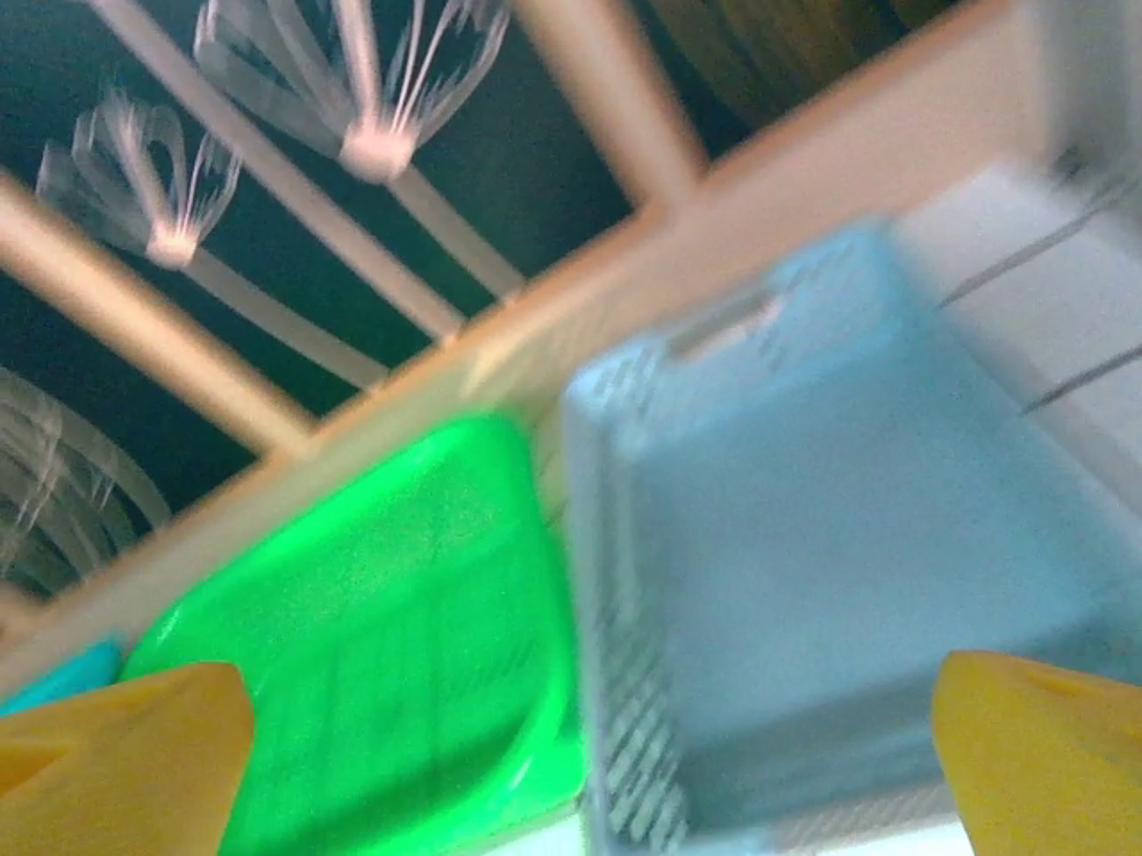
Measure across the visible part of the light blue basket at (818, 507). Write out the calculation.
Physical span ≈ 20.9 cm
Opposite edges: (582, 654), (1039, 431)
Apparent span = √((1039 − 582)² + (654 − 431)²) = 509 px
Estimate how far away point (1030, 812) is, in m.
0.075
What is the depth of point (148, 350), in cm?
49.4
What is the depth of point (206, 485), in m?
0.580
